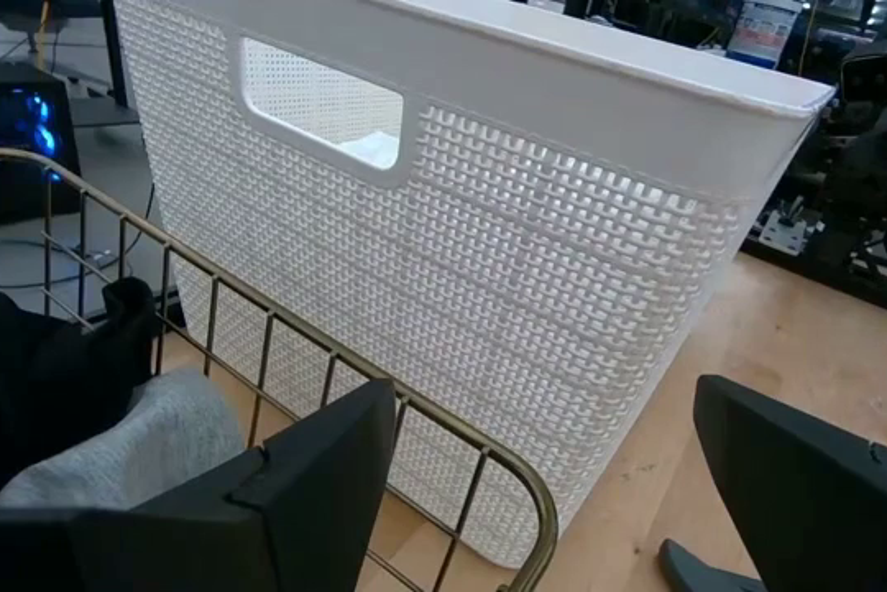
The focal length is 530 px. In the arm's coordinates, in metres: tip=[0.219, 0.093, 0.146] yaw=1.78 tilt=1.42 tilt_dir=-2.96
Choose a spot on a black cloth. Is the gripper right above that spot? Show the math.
Black cloth: at (51, 375)
Where the gripper would land: below the image
Error right in the image ≈ -0.147 m
Error up in the image ≈ 0.055 m
Image right, in the arm's axes = (cos(yaw), sin(yaw)) = (cos(1.78), sin(1.78)) = (-0.208, 0.978)
Image up, in the arm's axes = (-sin(yaw), cos(yaw)) = (-0.978, -0.208)
Move = error right × image right + error up × image up = -0.147 × (-0.208, 0.978) + 0.055 × (-0.978, -0.208) = (-0.023, -0.155) m
Goal = tip + move = (0.219, 0.093) + (-0.023, -0.155) = (0.196, -0.062) m
Length of the move = √((-0.023)² + (-0.155)²) = 0.157 m
Lined up (within 0.02 m)? 0.157 ≥ 0.02, so no
